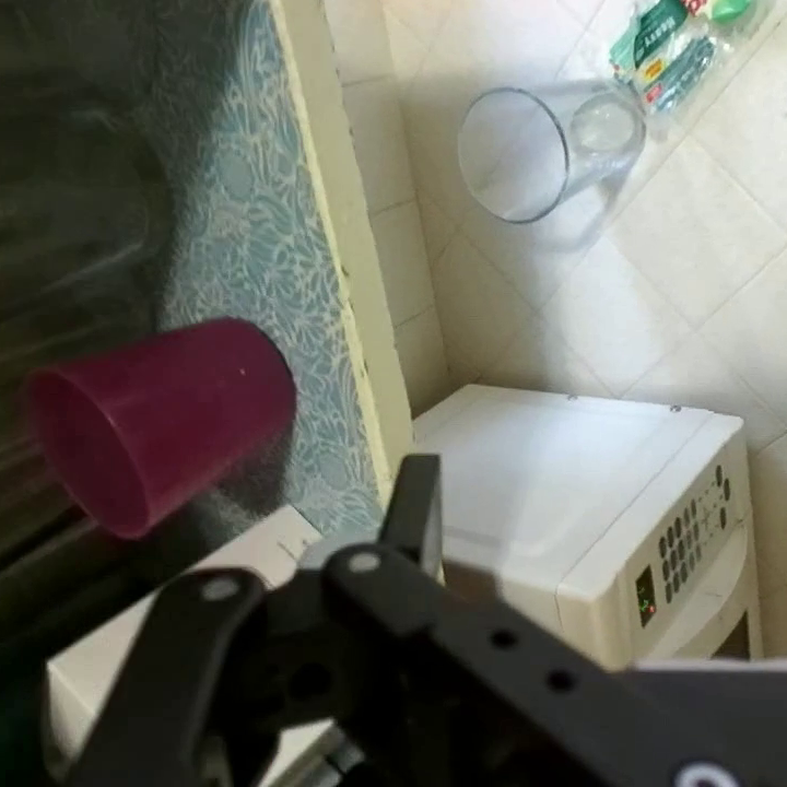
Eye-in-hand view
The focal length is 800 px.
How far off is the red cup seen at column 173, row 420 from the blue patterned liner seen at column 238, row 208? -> around 3.6 inches
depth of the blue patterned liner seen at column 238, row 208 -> around 12.8 inches
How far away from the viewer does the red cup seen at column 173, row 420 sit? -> around 11.9 inches
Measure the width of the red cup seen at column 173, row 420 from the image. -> around 2.7 inches
